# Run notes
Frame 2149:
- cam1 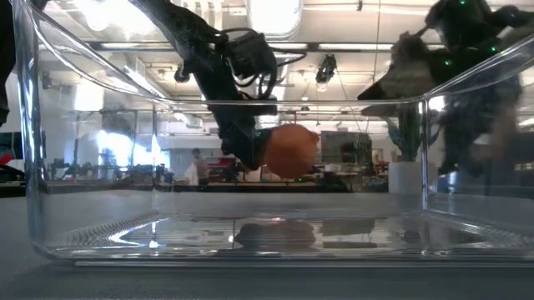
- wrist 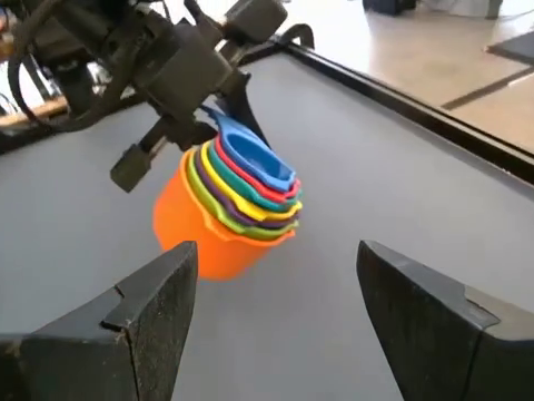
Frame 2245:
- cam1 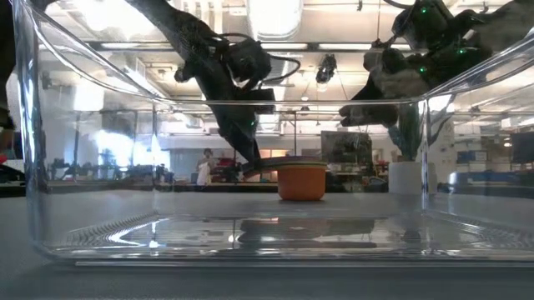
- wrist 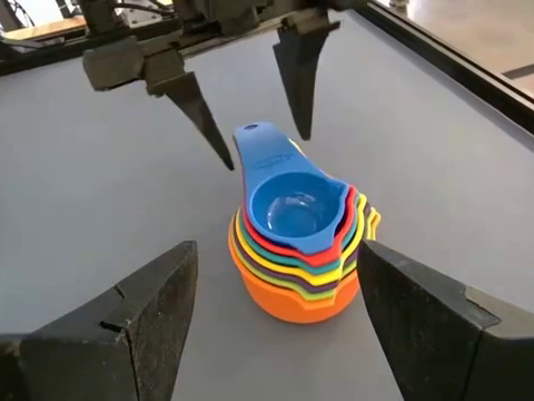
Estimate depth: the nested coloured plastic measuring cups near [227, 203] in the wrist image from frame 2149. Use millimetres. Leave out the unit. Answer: 190
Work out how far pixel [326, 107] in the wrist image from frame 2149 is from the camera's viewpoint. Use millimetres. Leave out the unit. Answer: 472
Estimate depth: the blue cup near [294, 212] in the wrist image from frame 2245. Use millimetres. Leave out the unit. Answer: 196
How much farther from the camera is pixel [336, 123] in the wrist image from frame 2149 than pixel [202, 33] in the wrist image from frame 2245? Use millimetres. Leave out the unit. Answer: 221
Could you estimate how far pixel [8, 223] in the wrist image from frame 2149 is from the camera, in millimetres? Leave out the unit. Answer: 401
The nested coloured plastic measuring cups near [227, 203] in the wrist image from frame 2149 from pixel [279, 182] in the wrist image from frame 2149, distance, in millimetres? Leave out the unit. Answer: 31
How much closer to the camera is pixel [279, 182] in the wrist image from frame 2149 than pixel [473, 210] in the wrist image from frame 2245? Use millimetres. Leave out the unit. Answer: 63
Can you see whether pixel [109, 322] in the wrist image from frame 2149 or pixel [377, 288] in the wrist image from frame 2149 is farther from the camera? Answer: pixel [377, 288] in the wrist image from frame 2149
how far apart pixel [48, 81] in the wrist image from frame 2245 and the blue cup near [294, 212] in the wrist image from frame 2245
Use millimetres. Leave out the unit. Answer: 435
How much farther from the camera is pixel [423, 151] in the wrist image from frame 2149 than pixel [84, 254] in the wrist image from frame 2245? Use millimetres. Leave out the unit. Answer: 101
